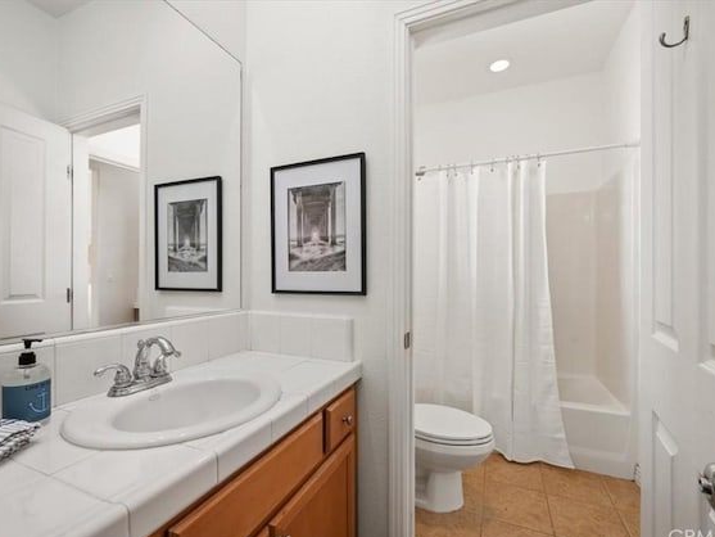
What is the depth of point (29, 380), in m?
0.700
